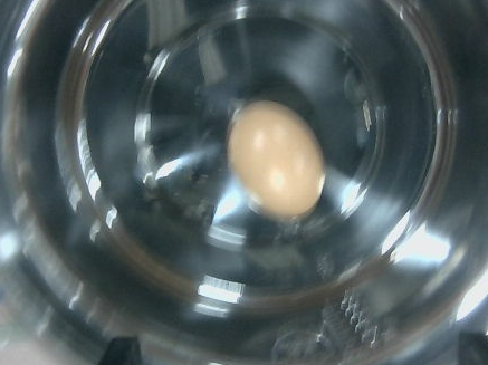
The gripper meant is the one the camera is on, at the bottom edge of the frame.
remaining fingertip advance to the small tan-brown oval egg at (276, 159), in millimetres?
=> Roughly 86 millimetres
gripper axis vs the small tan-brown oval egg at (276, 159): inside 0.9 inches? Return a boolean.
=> False
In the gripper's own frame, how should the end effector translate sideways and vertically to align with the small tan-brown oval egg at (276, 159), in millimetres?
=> Left: 3 millimetres, then up: 50 millimetres
